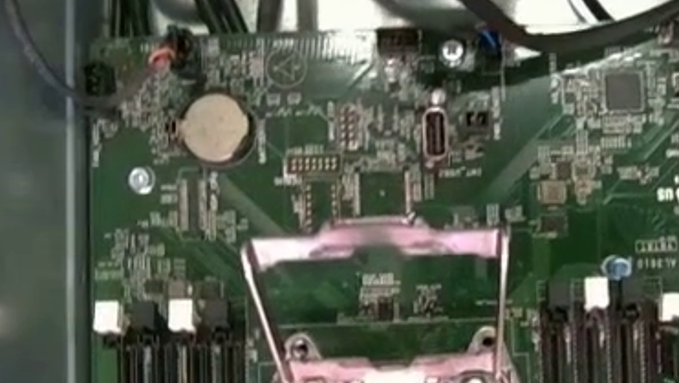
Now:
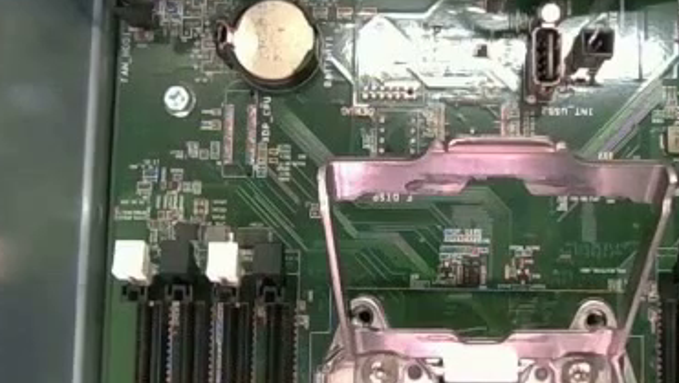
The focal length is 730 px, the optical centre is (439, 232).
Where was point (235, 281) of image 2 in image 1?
[192, 329]
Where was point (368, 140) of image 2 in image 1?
[298, 205]
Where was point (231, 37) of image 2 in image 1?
[180, 128]
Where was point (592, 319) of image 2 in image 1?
[487, 342]
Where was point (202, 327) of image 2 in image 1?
[170, 365]
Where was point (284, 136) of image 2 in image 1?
[229, 204]
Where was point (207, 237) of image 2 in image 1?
[170, 291]
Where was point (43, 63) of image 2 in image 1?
[28, 166]
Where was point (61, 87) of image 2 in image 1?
[44, 181]
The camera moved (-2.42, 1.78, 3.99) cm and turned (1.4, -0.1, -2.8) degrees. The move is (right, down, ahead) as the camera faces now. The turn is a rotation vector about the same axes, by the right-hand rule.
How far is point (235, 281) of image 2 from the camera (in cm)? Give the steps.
Same point in image 1: (192, 329)
Lens distortion: small
With the camera's turn undone = (192, 329) rotated by (-1.4, 0.1, 2.8) degrees = (188, 335)
Parallax in y = 335 - 281 = 54 px
Pixels from centre = 335 - 232 = 103 px
Depth = (focal length × move down - pixels from centre × move ahead) / parallax = (730 × 1.78 - 103 × 3.99) / 54 = (1299.4 - 410.97) / 54 = 888.43 / 54 = 16.5 cm
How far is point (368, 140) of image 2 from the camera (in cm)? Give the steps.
Same point in image 1: (298, 205)
Lens distortion: small
With the camera's turn undone = (298, 205) rotated by (-1.4, 0.1, 2.8) degrees = (300, 216)
Parallax in y = 216 - 140 = 76 px
Pixels from centre = 216 - 232 = -16 px
Depth = (focal length × move down - pixels from centre × move ahead) / parallax = (730 × 1.78 - (-16) × 3.99) / 76 = (1299.4 - (-63.84)) / 76 = 1363.24 / 76 = 17.9 cm
